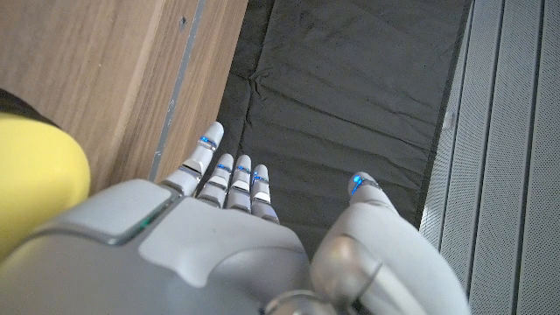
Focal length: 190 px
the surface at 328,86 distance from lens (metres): 0.700
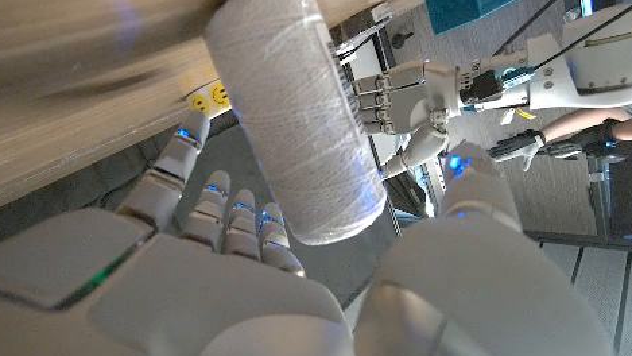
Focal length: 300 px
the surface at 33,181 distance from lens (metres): 0.375
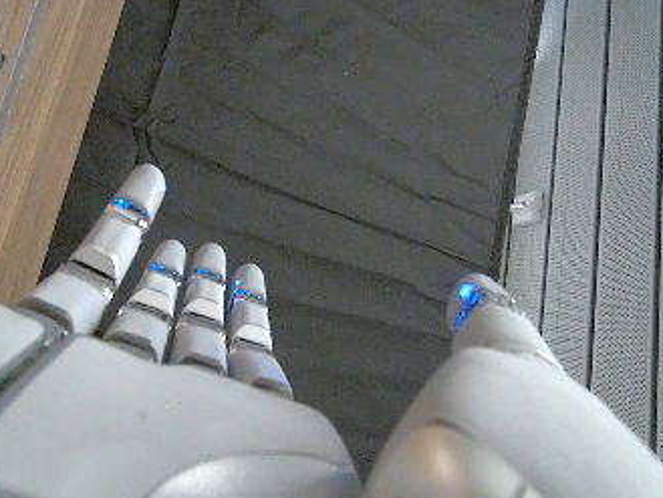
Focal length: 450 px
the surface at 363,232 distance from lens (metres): 0.872
